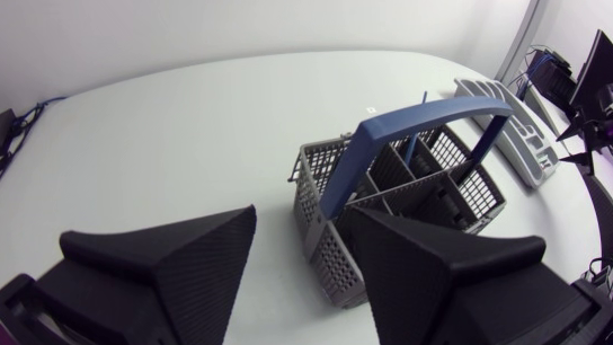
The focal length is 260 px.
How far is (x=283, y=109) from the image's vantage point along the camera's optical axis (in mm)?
466

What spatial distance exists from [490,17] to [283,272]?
1.29 meters

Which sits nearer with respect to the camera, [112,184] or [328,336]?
[328,336]

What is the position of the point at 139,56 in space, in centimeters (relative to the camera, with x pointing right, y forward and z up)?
(-39.4, 45.8, 26.1)

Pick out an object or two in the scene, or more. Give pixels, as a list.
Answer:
- basket (405, 178)

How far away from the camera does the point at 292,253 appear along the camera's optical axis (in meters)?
0.30

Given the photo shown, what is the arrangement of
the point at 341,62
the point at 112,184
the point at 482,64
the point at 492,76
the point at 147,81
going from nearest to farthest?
the point at 112,184
the point at 147,81
the point at 341,62
the point at 482,64
the point at 492,76

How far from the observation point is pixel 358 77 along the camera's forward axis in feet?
1.91

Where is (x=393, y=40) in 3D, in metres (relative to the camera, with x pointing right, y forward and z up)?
(0.293, 0.728, 0.431)

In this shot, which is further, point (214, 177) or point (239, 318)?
point (214, 177)

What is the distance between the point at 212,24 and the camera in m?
0.48

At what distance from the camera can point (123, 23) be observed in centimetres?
37.6

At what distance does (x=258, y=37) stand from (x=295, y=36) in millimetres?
102

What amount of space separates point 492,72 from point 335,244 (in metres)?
1.53

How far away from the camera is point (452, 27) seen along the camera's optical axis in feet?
2.52

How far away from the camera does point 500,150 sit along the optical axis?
49.2 cm

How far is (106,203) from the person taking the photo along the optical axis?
28.9 cm

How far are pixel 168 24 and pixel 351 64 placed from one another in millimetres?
467
